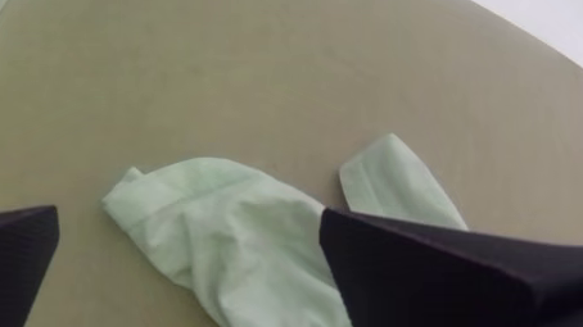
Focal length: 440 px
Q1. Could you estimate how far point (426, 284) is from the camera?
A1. approximately 74 millimetres

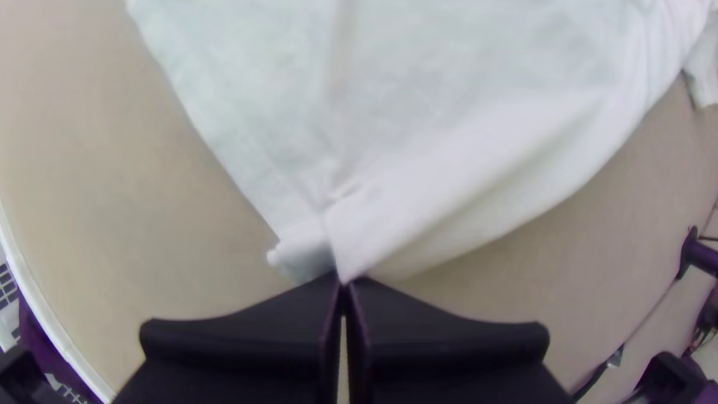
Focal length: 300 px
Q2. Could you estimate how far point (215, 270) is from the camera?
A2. approximately 146 millimetres

